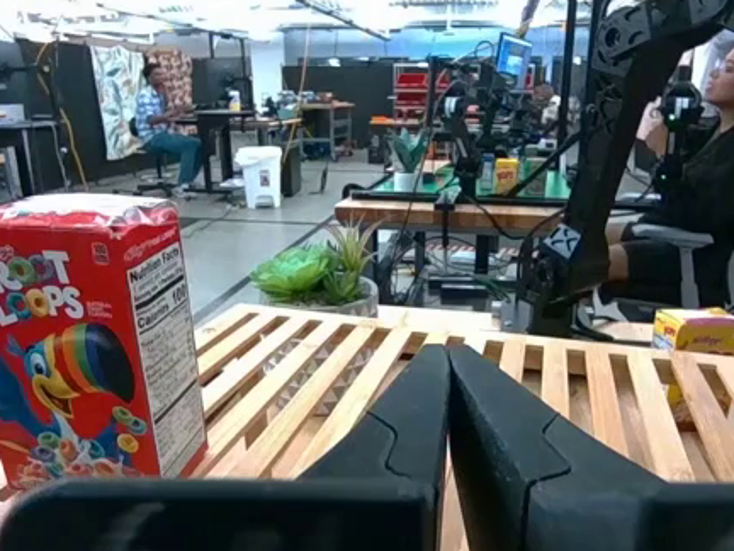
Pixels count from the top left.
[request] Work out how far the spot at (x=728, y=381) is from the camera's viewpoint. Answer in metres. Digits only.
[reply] 0.331
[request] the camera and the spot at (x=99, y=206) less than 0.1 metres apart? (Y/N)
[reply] N.
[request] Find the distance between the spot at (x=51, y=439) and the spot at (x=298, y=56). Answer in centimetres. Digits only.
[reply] 522.1
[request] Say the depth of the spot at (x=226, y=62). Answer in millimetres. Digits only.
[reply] 4798
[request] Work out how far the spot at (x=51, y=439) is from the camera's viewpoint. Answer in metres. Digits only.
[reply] 0.230
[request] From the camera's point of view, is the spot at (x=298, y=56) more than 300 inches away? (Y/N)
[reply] N.
